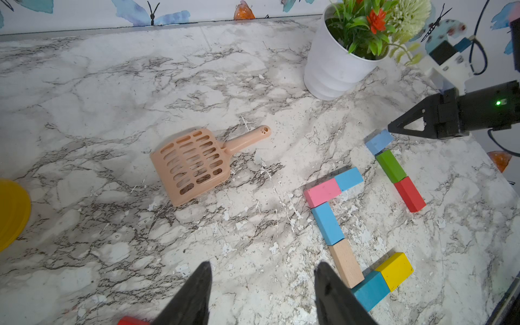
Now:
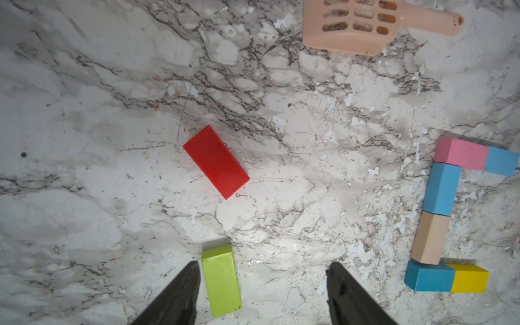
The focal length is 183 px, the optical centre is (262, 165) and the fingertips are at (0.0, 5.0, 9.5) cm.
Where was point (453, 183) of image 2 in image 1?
[330, 215]
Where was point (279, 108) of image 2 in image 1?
[177, 259]
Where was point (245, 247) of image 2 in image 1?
out of view
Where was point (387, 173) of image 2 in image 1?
[285, 240]
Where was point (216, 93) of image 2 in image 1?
[122, 285]
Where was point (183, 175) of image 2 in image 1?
out of view
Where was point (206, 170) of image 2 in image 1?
out of view
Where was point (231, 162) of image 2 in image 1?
out of view
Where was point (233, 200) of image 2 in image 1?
out of view
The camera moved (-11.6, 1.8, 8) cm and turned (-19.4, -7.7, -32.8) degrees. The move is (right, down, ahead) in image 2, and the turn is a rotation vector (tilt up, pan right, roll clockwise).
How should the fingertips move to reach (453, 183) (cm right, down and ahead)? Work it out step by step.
Same point in image 1: (330, 215)
Lens distortion: small
With the camera's turn undone = (330, 215) rotated by (19.4, 7.7, 32.8) degrees = (332, 191)
Parallax in x = 332 - 453 = -121 px
Pixels from centre = 332 - 262 = 70 px
Depth = (focal length * move right - pixels from centre * move ahead) / parallax = (183 * (-11.6) - 70 * 8) / (-121) = (-2122.8 - 560) / (-121) = -2682.8 / (-121) = 22.2 cm
Right of the camera: about 23.3 cm
Down from the camera: about 2.0 cm
Offset = (right, down, depth) - fingertips = (23.3, 2.0, 22.2) - (0.0, 5.0, 9.5) = (23.3, -3.0, 12.7) cm
Between the fingers? no
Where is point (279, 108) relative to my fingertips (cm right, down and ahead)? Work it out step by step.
Same point in image 1: (177, 259)
Lens distortion: small
With the camera's turn undone = (177, 259) rotated by (19.4, 7.7, 32.8) degrees = (192, 144)
Parallax in x = 192 - 279 = -87 px
Pixels from centre = 192 - 262 = -70 px
Depth = (focal length * move right - pixels from centre * move ahead) / parallax = (183 * (-11.6) - (-70) * 8) / (-87) = (-2122.8 - (-560)) / (-87) = -1562.8 / (-87) = 18.0 cm
Right of the camera: about 1.6 cm
Down from the camera: about -5.2 cm
Offset = (right, down, depth) - fingertips = (1.6, -5.2, 18.0) - (0.0, 5.0, 9.5) = (1.6, -10.2, 8.5) cm
Between the fingers? no
